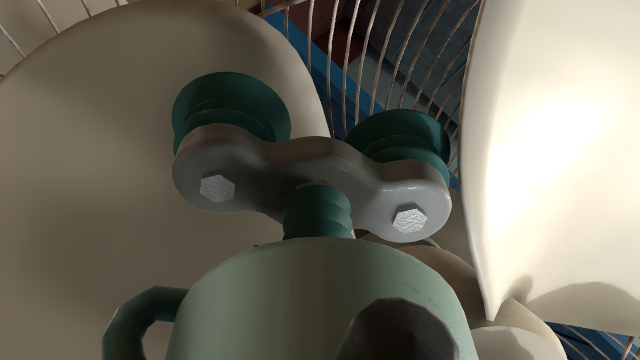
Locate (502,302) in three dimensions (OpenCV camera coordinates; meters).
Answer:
(0.061, 0.041, 0.154)

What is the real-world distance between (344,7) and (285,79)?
48.88 inches

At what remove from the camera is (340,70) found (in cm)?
84.4

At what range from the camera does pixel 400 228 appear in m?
0.12

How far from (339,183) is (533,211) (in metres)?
0.07

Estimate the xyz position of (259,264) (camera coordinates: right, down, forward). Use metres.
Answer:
(-0.009, 0.012, 0.067)

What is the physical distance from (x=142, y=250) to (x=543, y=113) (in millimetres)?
135

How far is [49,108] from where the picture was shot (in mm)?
147

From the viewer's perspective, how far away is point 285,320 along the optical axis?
0.191 ft

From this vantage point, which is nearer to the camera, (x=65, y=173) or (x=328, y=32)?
(x=65, y=173)

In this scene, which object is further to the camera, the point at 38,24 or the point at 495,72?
the point at 38,24

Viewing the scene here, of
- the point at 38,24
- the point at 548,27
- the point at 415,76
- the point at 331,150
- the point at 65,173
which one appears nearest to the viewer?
the point at 331,150

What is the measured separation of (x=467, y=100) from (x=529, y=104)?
2.6cm

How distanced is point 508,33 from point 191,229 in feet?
0.38

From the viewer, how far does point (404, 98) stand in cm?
136.8

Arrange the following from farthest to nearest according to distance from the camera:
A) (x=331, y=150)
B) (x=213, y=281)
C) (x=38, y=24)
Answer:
(x=38, y=24), (x=331, y=150), (x=213, y=281)

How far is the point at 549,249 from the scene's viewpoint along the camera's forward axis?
0.554ft

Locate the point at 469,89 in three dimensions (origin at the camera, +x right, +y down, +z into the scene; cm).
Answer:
(3.8, -2.3, 11.8)

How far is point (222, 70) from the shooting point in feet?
0.52

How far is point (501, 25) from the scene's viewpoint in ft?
0.40

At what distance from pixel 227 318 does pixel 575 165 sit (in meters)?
0.14

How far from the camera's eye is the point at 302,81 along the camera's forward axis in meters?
0.17

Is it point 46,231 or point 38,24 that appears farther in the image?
point 38,24
